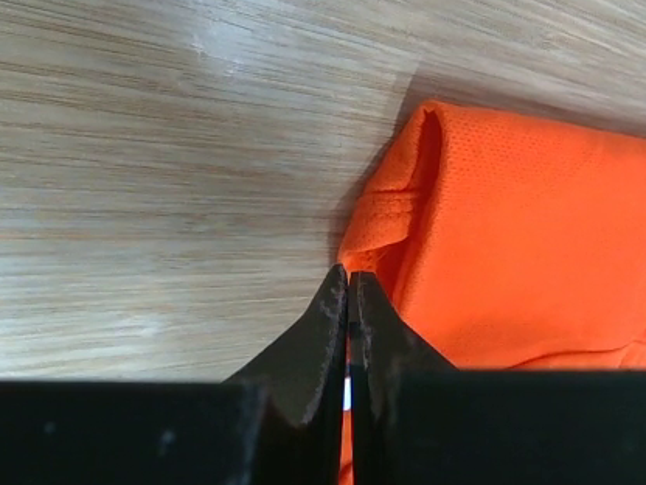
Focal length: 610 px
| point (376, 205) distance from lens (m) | 0.161 |
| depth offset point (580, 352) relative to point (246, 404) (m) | 0.249 |
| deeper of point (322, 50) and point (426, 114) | point (426, 114) |
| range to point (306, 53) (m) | 0.127 |
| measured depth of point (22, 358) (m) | 0.146 |
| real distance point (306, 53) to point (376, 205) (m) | 0.049 |
